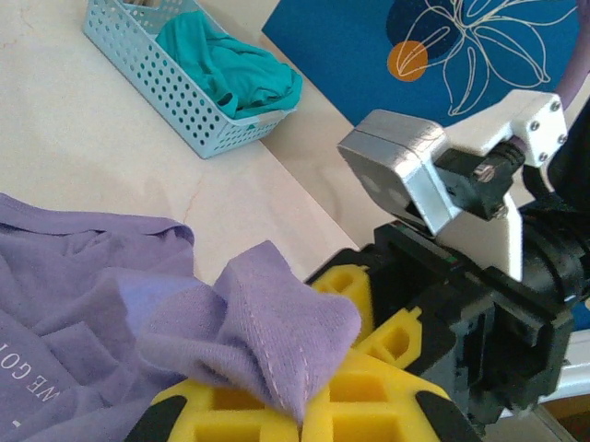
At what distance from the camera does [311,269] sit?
52.7cm

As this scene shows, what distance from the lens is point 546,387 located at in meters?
0.136

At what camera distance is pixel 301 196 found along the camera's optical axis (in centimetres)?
63.2

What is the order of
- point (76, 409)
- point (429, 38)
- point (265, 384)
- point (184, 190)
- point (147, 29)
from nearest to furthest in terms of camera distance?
point (265, 384) → point (76, 409) → point (184, 190) → point (429, 38) → point (147, 29)

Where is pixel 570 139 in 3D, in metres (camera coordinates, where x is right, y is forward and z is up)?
(0.121, 0.158, 0.036)

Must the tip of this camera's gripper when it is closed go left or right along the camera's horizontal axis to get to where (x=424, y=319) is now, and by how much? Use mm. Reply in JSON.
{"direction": "right", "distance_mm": 46}

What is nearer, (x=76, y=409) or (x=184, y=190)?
(x=76, y=409)

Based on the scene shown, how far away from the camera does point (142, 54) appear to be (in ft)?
1.608

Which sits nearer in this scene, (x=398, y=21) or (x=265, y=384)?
(x=265, y=384)

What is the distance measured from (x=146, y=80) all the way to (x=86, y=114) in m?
0.108

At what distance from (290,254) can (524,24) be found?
1.473ft

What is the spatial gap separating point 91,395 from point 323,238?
1.369 ft

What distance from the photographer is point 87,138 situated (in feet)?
1.363

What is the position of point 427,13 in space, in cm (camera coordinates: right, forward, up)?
(19.4, 52.9, 30.5)

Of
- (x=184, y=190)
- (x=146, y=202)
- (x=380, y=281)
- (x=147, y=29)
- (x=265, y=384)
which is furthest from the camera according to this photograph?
(x=147, y=29)

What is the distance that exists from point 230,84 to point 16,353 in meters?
0.432

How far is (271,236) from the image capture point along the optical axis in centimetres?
51.6

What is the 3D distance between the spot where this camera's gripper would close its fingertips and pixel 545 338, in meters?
0.092

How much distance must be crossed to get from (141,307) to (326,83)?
486 mm

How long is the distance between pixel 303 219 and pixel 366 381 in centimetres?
52.1

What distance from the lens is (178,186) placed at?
18.11 inches

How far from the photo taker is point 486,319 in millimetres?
132

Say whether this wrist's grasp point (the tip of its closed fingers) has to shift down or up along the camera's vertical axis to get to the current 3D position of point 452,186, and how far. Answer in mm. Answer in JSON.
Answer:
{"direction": "up", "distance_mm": 46}

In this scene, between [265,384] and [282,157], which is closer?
[265,384]

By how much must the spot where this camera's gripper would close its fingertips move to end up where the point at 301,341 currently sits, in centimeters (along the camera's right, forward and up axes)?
(0.0, -2.1, 1.1)

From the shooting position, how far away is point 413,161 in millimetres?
119

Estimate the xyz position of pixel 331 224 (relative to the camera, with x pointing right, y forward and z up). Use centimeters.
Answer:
(6.3, 63.8, -0.7)
